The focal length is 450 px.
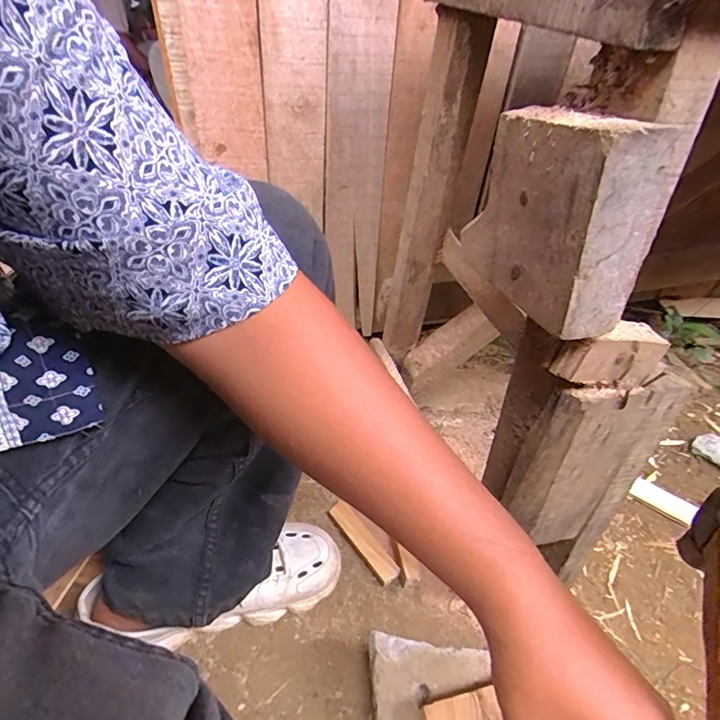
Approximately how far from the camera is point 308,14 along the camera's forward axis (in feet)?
1.799

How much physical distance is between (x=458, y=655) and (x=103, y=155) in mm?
509

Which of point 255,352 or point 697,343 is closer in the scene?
point 255,352

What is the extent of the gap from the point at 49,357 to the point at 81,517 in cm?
12.3

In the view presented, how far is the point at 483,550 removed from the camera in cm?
23.4

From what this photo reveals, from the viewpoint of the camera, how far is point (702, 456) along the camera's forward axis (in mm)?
766

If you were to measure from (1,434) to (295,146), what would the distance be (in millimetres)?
549

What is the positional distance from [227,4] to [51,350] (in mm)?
479

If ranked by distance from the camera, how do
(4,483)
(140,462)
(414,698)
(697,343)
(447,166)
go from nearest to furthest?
(4,483)
(140,462)
(414,698)
(447,166)
(697,343)

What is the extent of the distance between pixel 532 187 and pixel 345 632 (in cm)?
51.4

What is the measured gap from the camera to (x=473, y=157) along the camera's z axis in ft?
2.507

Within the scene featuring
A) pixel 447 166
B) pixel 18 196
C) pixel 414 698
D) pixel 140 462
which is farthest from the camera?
pixel 447 166

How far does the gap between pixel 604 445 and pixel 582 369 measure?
0.306 feet

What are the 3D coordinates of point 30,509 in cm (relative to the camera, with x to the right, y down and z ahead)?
(-19.2, 8.7, 26.0)

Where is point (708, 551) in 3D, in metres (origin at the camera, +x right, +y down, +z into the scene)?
(0.217, 0.119, 0.279)

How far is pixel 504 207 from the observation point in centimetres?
32.5

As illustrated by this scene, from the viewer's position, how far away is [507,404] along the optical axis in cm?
43.7

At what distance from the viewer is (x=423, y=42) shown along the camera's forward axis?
60.2 centimetres

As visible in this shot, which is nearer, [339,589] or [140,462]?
[140,462]

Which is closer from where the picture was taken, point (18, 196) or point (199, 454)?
point (18, 196)

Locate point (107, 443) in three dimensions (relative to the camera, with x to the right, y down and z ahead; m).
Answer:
(-0.171, 0.057, 0.304)

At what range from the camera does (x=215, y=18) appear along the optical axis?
1.723 ft

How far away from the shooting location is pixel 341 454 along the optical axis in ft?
0.787
